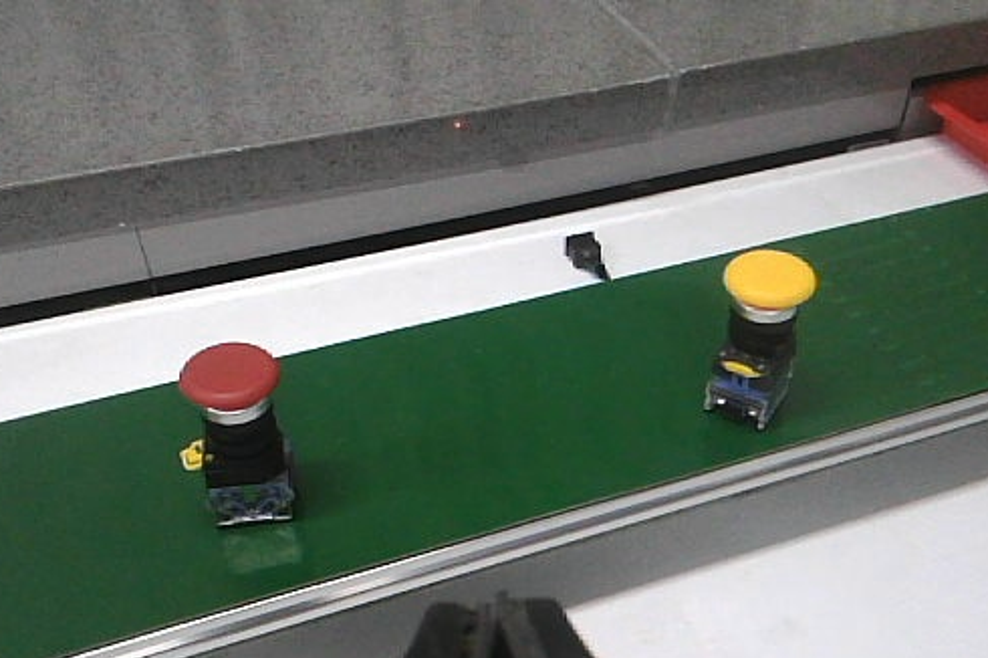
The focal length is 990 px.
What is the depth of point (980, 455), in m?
0.542
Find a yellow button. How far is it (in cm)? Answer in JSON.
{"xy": [765, 277], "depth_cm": 42.0}
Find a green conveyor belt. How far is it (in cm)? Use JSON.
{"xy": [35, 539], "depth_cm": 42.2}
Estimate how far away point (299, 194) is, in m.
0.645
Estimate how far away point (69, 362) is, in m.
0.613
